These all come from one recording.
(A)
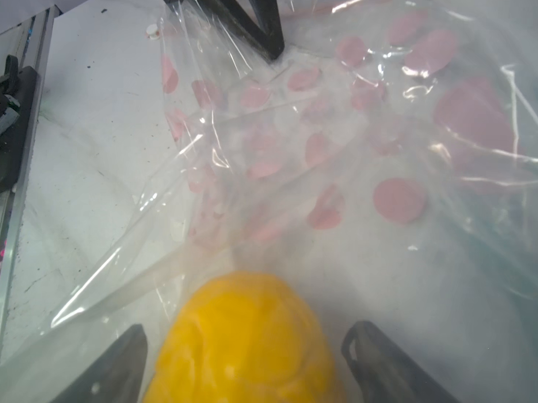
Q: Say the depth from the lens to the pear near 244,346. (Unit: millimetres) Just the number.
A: 77
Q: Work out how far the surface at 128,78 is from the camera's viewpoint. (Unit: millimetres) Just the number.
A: 249
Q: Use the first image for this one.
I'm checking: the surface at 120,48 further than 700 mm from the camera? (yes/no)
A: No
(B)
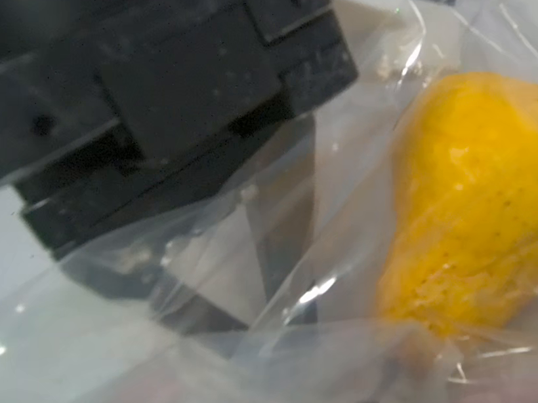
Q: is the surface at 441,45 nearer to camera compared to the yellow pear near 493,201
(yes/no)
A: No
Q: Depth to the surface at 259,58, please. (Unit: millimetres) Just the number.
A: 78
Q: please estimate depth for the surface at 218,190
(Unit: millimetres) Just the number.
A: 106
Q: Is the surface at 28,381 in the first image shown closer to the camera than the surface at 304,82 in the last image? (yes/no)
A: No
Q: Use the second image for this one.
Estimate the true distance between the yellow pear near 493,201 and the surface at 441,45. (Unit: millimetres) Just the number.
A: 61
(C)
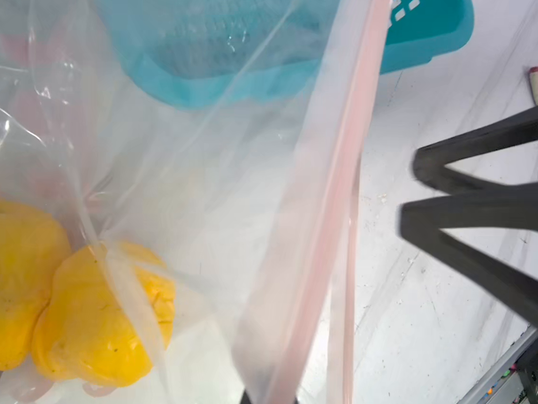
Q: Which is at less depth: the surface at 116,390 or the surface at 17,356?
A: surface at 17,356
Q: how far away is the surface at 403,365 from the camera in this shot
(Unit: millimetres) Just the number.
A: 308
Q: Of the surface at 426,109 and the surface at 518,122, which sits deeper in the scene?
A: surface at 426,109
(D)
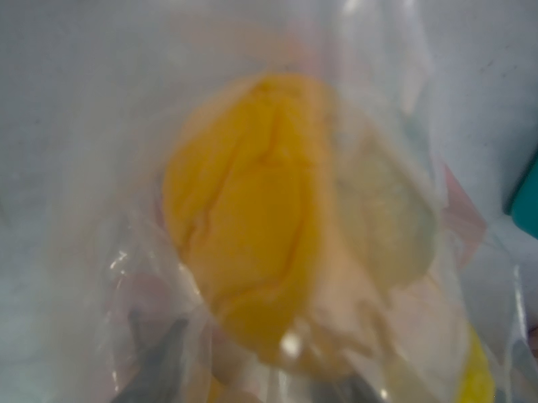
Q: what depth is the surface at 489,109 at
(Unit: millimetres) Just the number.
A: 125
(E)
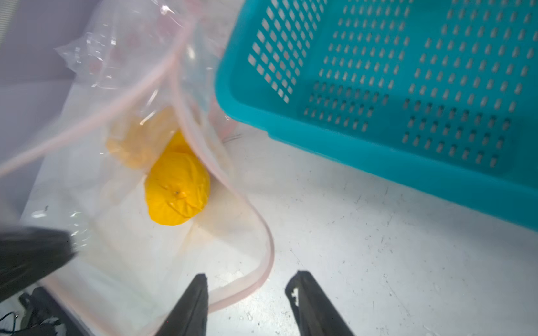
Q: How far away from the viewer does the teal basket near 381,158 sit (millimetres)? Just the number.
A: 127
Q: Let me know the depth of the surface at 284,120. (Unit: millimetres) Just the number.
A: 149
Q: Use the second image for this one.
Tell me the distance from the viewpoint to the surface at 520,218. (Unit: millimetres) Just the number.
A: 100
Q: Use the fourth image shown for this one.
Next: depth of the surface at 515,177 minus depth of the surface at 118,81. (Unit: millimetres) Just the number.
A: 91
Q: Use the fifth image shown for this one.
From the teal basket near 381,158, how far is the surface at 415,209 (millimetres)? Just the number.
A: 114
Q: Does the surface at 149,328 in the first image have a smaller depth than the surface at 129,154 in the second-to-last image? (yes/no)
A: No
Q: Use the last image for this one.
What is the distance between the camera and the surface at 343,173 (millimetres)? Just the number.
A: 234
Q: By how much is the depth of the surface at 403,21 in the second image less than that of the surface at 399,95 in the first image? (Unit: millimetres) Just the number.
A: 39
